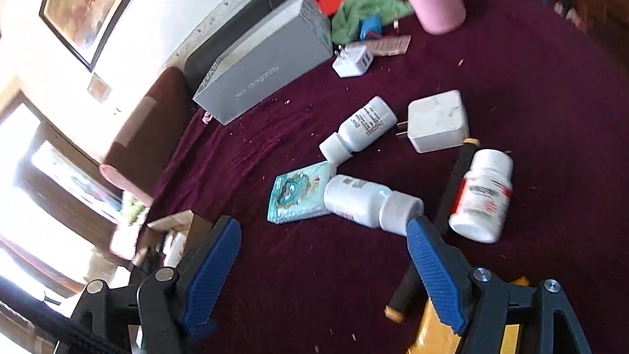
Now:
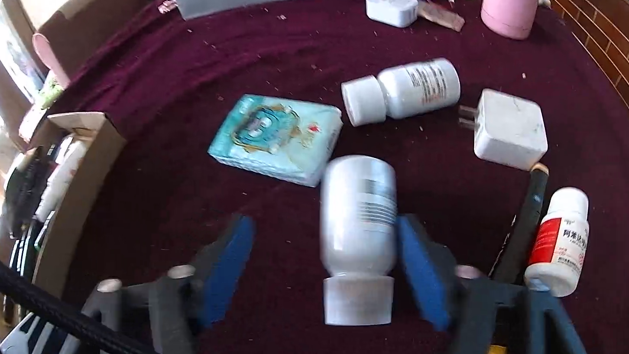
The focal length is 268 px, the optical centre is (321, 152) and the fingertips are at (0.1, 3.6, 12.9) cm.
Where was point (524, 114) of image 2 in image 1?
[442, 105]
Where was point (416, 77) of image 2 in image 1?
[356, 120]
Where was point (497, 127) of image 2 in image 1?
[416, 128]
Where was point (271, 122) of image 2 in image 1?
[294, 186]
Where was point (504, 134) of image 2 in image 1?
[424, 131]
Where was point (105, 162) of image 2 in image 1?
[200, 241]
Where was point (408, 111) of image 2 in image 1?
[363, 144]
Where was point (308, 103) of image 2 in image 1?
[311, 165]
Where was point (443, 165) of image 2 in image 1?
[394, 170]
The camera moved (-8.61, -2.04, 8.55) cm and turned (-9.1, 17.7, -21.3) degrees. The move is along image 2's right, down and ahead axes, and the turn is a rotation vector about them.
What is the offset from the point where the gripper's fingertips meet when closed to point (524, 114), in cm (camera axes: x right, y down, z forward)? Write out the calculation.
In image 1: (442, 105)
Lens distortion: too large to triangulate
Depth ≈ 13.9 cm
Right of the camera ≈ 13.5 cm
Down from the camera ≈ -2.5 cm
Offset = (right, down, depth) - fingertips = (13.5, -2.5, 13.9) - (0.1, 3.6, 12.9) = (13.4, -6.1, 1.0) cm
Would the fingertips close on that exact spot? no
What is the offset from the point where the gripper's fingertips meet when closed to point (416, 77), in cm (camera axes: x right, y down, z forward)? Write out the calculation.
In image 1: (356, 120)
Lens distortion: small
With the camera's turn undone = (356, 120) rotated by (9.1, -17.7, 21.3) degrees = (292, 76)
Shift in x = 292 - 416 = -124 px
Pixels from centre = 292 - 321 = -29 px
Depth = (focal length × move right - pixels from centre × move ahead) / shift = (268 × (-8.61) - (-29) × 8.55) / (-124) = (-2307.48 - (-247.95)) / (-124) = -2059.53 / (-124) = 16.6 cm
Right of the camera ≈ 6.4 cm
Down from the camera ≈ -5.0 cm
Offset = (right, down, depth) - fingertips = (6.4, -5.0, 16.6) - (0.1, 3.6, 12.9) = (6.3, -8.6, 3.7) cm
Would the fingertips close on that exact spot? no
